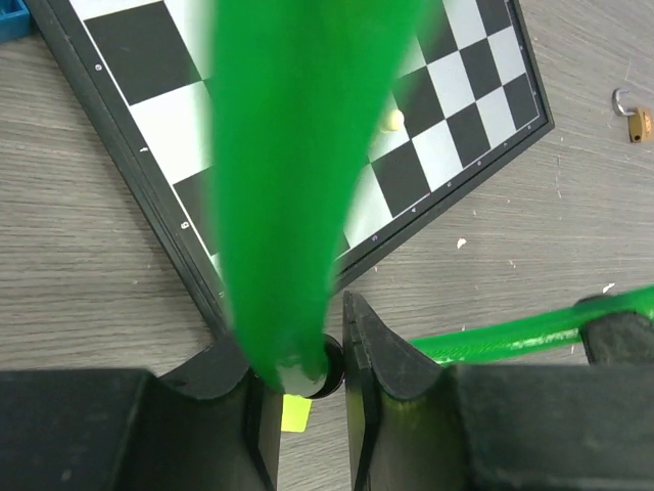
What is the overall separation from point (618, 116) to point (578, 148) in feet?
0.32

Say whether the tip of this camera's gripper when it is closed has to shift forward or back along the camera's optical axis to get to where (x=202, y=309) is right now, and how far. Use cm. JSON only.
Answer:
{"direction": "forward", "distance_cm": 4.6}

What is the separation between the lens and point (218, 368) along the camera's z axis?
3.13 inches

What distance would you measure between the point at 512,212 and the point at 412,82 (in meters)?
0.15

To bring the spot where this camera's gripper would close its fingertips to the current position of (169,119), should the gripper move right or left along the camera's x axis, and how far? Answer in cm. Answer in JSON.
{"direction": "left", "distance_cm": 6.3}

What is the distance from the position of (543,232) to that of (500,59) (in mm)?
153

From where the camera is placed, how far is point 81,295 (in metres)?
0.19

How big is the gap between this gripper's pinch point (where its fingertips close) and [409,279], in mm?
157

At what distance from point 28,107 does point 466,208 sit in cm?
27.2

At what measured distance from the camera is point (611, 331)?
0.13 metres

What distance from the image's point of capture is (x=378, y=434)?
0.07m

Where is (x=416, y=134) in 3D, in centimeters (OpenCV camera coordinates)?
(5.5, -6.8, 27.0)

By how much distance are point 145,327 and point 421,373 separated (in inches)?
6.32

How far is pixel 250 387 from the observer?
0.258 ft

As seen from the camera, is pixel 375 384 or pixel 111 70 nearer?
pixel 375 384

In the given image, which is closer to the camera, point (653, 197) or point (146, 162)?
point (146, 162)

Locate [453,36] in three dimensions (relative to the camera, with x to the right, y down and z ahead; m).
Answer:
(0.083, -0.138, 0.290)

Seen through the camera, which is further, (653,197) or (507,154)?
(653,197)

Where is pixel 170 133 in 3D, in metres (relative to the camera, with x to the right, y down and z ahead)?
(-0.067, -0.048, 0.188)

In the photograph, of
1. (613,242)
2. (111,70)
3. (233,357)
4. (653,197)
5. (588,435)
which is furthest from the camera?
(653,197)

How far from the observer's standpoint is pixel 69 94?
185 mm

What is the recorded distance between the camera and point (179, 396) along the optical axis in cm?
4.2

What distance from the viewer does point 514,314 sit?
0.36 metres

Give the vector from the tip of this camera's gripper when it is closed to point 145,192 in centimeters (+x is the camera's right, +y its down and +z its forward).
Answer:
(-7.1, -4.1, 3.3)

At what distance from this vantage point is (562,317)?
14.0 centimetres

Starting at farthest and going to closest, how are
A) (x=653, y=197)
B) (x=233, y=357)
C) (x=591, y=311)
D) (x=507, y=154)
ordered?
(x=653, y=197), (x=507, y=154), (x=591, y=311), (x=233, y=357)

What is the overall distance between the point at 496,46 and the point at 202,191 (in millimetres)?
245
